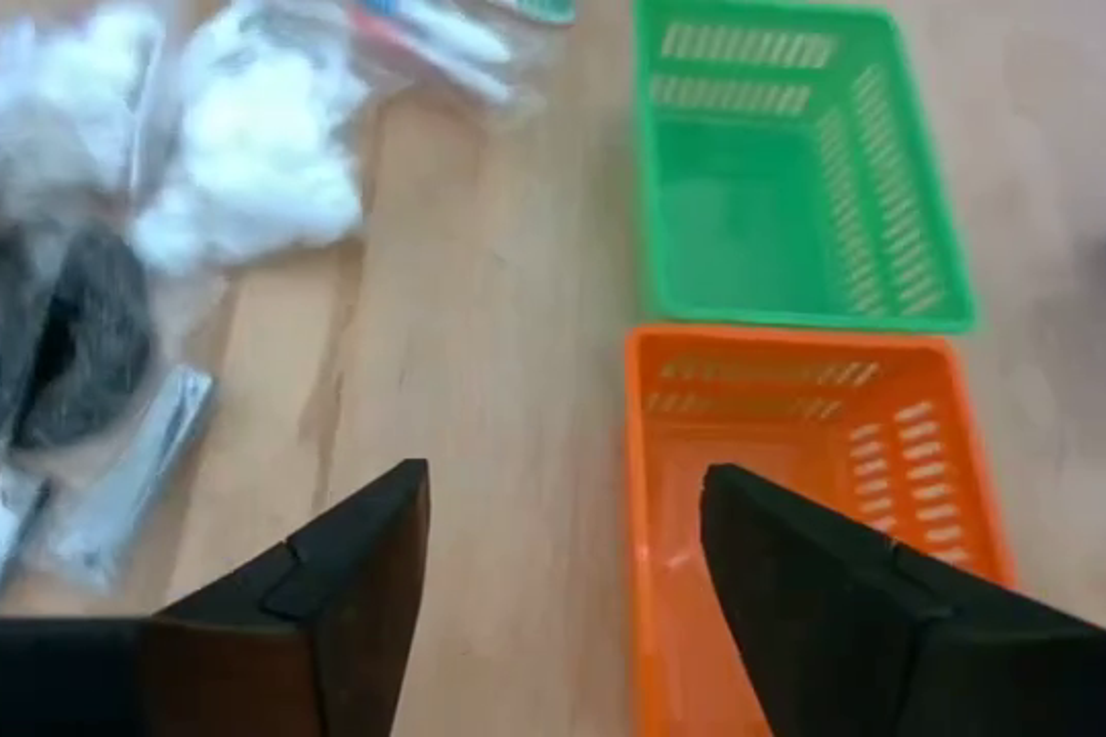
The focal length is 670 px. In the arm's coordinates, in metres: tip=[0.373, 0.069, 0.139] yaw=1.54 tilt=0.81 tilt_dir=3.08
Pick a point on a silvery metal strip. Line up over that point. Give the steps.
Silvery metal strip: pixel (17, 492)
Spot straight below the gripper: (514, 594)
Error right in the picture: about -0.175 m
Error up in the picture: about 0.031 m
Picture right, in the arm's axes = (cos(yaw), sin(yaw)) = (cos(1.54), sin(1.54)) = (0.031, 1.000)
Picture up, in the arm's axes = (-sin(yaw), cos(yaw)) = (-1.000, 0.031)
Move = error right * picture right + error up * picture up = -0.175 * (0.031, 1.000) + 0.031 * (-1.000, 0.031) = (-0.036, -0.174) m
Goal = tip + move = (0.373, 0.069) + (-0.036, -0.174) = (0.337, -0.105) m
Distance to move = sqrt((-0.036)^2 + (-0.174)^2) = 0.178 m
Lined up before the move (within 0.02 m)? 0.178 >= 0.02, so no
